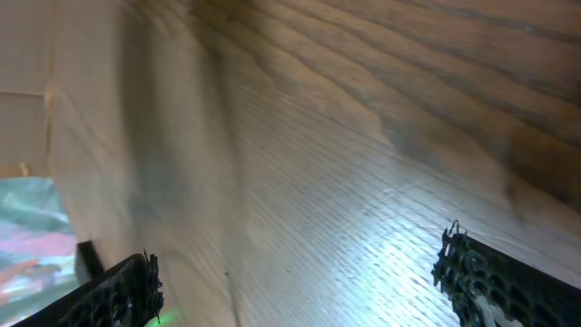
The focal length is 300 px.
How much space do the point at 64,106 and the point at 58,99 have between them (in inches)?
1.79

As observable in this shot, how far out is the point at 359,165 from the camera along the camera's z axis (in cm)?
15.5

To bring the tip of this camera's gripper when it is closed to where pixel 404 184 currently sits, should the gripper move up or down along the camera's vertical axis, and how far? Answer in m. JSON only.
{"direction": "up", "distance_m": 0.024}

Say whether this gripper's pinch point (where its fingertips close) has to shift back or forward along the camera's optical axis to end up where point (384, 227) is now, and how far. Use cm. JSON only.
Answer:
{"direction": "forward", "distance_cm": 5.3}

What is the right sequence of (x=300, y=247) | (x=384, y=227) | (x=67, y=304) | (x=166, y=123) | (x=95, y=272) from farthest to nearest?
(x=95, y=272), (x=166, y=123), (x=300, y=247), (x=384, y=227), (x=67, y=304)

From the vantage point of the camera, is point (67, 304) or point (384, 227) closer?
point (67, 304)

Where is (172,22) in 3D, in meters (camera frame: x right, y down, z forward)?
(-0.110, -0.133, 0.278)

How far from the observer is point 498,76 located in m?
0.113

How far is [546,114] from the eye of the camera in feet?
0.343

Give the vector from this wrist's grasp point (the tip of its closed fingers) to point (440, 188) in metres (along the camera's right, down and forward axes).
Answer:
(0.068, -0.023, 0.035)

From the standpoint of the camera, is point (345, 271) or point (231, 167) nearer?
point (345, 271)

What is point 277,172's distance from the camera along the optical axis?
0.195 meters

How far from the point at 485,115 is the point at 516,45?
0.027 metres

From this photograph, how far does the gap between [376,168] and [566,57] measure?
0.081m

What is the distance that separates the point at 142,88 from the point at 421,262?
32.6 cm

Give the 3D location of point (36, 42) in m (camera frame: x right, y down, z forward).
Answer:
(-0.521, -0.248, 0.605)

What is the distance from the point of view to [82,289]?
71 mm

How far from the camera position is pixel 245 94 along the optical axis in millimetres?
213

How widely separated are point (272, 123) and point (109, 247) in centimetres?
38.4

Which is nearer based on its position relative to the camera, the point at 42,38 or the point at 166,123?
the point at 166,123

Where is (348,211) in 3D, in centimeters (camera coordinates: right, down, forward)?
(3.3, 2.7, 16.1)

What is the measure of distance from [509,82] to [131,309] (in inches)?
5.99

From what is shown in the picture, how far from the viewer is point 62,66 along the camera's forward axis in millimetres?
572

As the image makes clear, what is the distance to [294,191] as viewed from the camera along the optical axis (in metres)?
0.186

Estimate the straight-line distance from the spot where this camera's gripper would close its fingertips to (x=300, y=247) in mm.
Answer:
93

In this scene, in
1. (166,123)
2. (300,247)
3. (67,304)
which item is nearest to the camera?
(67,304)

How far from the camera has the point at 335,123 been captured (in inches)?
6.44
